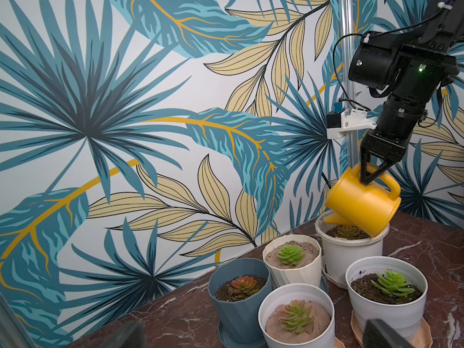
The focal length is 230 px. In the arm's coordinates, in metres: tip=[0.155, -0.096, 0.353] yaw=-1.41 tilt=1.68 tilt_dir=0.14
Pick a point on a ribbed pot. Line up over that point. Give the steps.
Ribbed pot: at (291, 275)
Going straight down, the gripper lands: below the picture
Offset right in the picture ~ 0.044 m
Offset up in the picture ~ 0.331 m
Picture right, in the arm's axes = (cos(yaw), sin(yaw)) = (cos(-1.41), sin(-1.41)) = (0.160, -0.987)
Picture up, in the arm's axes = (-sin(yaw), cos(yaw)) = (0.987, 0.160)
Move = offset right * picture right + offset up * picture up = 0.044 * (0.160, -0.987) + 0.331 * (0.987, 0.160) = (0.334, 0.010) m
New position = tip + move = (0.155, -0.096) + (0.334, 0.010) = (0.489, -0.086) m
Distance to move = sqrt(0.334**2 + 0.010**2) = 0.334 m
Lined up before moving (within 0.02 m)? 0.334 >= 0.02, so no
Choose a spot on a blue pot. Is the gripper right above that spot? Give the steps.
Blue pot: at (238, 314)
Going straight down, the gripper lands: below the picture
Offset right in the picture ~ -0.072 m
Offset up in the picture ~ 0.269 m
Picture right, in the arm's axes = (cos(yaw), sin(yaw)) = (cos(-1.41), sin(-1.41)) = (0.160, -0.987)
Picture up, in the arm's axes = (-sin(yaw), cos(yaw)) = (0.987, 0.160)
Move = offset right * picture right + offset up * picture up = -0.072 * (0.160, -0.987) + 0.269 * (0.987, 0.160) = (0.254, 0.114) m
New position = tip + move = (0.155, -0.096) + (0.254, 0.114) = (0.409, 0.018) m
Distance to move = sqrt(0.254**2 + 0.114**2) = 0.278 m
Lined up (within 0.02 m)? 0.278 >= 0.02, so no
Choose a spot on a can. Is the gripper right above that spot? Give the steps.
Can: at (362, 207)
Going straight down, the gripper lands: below the picture
Offset right in the picture ~ 0.201 m
Offset up in the picture ~ 0.351 m
Picture right, in the arm's axes = (cos(yaw), sin(yaw)) = (cos(-1.41), sin(-1.41)) = (0.160, -0.987)
Picture up, in the arm's axes = (-sin(yaw), cos(yaw)) = (0.987, 0.160)
Move = offset right * picture right + offset up * picture up = 0.201 * (0.160, -0.987) + 0.351 * (0.987, 0.160) = (0.379, -0.142) m
New position = tip + move = (0.155, -0.096) + (0.379, -0.142) = (0.534, -0.238) m
Distance to move = sqrt(0.379**2 + (-0.142)**2) = 0.405 m
Lined up (within 0.02 m)? 0.405 >= 0.02, so no
